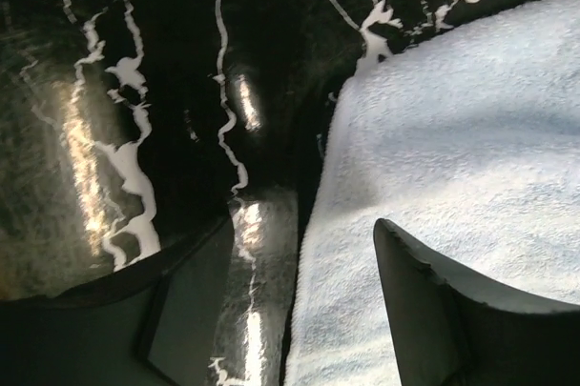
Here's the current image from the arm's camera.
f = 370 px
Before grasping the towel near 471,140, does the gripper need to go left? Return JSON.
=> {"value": false}
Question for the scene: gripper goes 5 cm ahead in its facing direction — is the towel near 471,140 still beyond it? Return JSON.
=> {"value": false}
